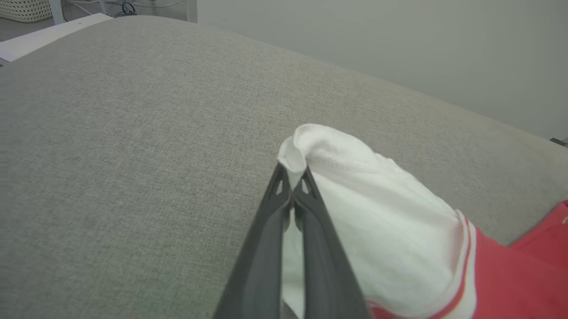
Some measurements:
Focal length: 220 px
What's the camera depth reading for the spot at pixel <467, 17>, in m? Return JSON. -> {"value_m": 0.461}
What's the camera depth reading for the spot at pixel <134, 180>, in m? Return JSON. -> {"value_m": 0.150}
What's the camera depth reading for the spot at pixel <476, 180>, in m? Return JSON. -> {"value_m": 0.232}
What's the camera depth reading for the spot at pixel <214, 288>, in m? Return JSON. -> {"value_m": 0.123}
